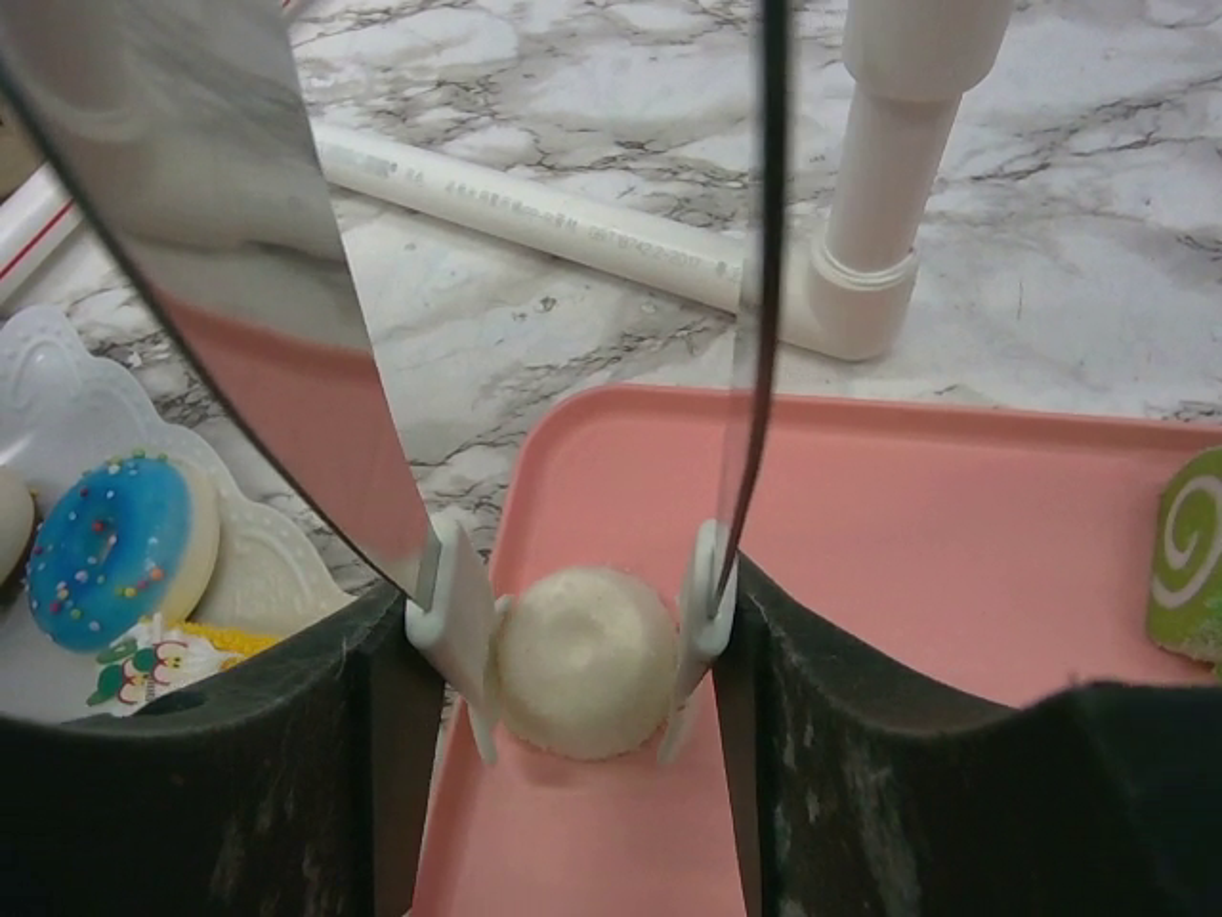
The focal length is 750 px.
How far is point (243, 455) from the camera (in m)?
0.29
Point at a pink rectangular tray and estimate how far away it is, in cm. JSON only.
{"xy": [978, 543], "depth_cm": 23.0}
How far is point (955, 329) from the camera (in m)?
0.27
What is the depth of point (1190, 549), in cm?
19.8
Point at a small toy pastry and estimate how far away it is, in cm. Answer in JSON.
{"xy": [128, 543], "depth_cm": 23.4}
